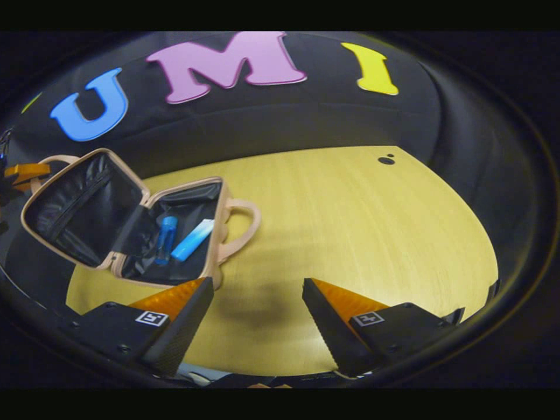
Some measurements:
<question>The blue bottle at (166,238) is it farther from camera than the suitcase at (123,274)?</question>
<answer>Yep</answer>
